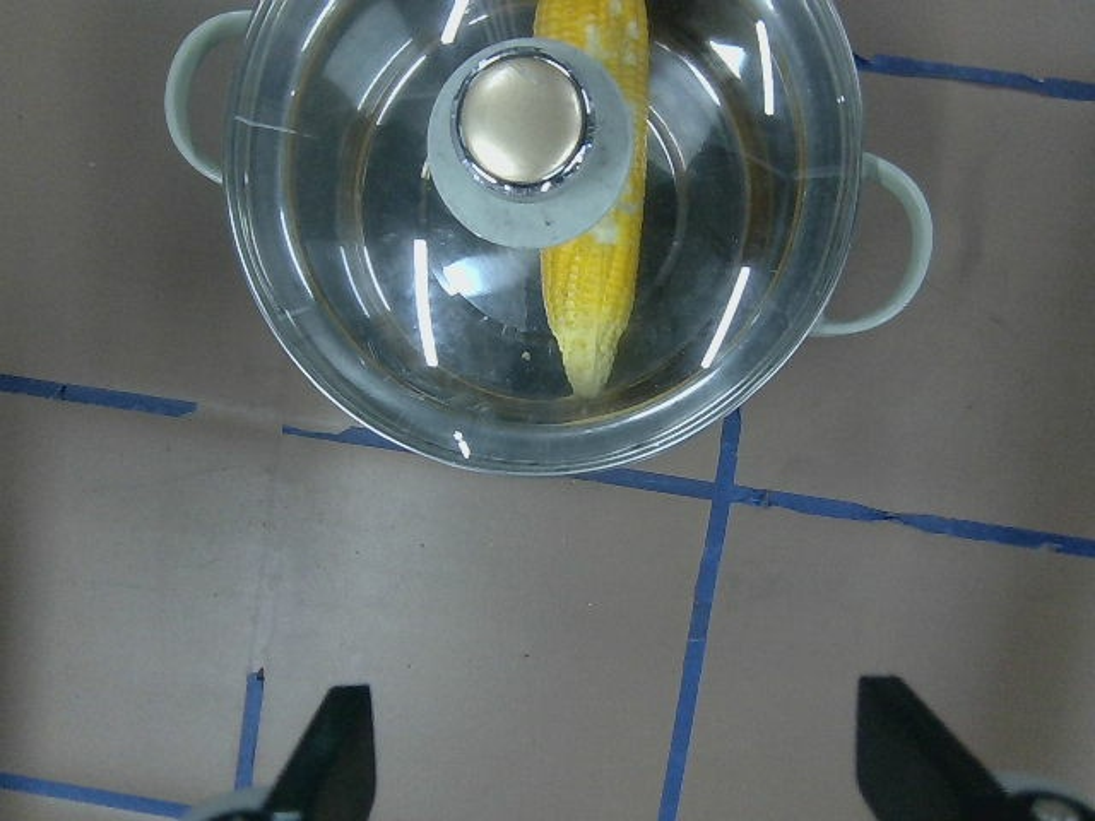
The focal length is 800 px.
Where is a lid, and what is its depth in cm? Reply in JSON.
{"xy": [538, 235], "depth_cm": 26.7}
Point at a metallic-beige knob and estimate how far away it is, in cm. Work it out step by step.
Pixel: (522, 112)
Endpoints: (522, 55), (522, 183)
Span in the image = 183 − 55 = 128 px
Physical span ≈ 3.7 cm
Distance = focal length × physical span ÷ span in the image = 800 × 3.7 ÷ 128 = 23.1 cm
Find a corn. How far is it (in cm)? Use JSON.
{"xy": [591, 272], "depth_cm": 34.4}
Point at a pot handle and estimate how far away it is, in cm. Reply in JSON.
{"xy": [880, 171], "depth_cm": 30.7}
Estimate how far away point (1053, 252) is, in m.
0.417
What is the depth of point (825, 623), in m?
0.435
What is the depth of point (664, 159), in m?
0.390
